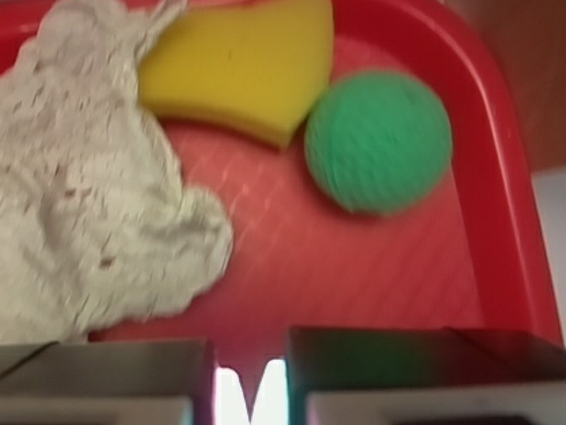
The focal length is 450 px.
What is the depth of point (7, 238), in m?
0.115
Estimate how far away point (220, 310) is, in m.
0.138
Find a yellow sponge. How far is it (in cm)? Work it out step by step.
Pixel: (246, 68)
Edges: (164, 32), (329, 74)
Span in the image = √((329 − 164)² + (74 − 32)²) = 170 px
Real span ≈ 5.1 cm
Distance = focal length × real span ÷ span in the image = 450 × 5.1 ÷ 170 = 13.5 cm
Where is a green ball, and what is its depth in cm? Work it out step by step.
Pixel: (379, 140)
Edges: (306, 143), (451, 143)
Span in the image = 451 − 306 = 145 px
Real span ≈ 4.2 cm
Distance = focal length × real span ÷ span in the image = 450 × 4.2 ÷ 145 = 13.0 cm
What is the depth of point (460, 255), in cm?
14.8
